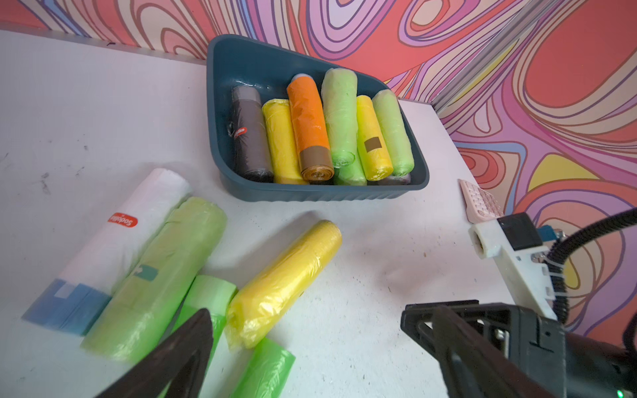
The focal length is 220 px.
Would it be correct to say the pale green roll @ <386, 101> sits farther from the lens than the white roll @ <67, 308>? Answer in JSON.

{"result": "yes"}

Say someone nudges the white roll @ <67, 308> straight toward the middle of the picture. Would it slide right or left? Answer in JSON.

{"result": "right"}

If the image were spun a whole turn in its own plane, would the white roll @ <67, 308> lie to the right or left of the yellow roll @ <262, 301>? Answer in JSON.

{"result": "left"}

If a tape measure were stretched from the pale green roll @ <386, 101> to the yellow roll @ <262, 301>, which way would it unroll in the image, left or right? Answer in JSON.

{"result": "left"}

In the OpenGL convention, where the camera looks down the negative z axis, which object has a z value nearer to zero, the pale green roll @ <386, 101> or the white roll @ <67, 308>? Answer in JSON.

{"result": "the white roll"}

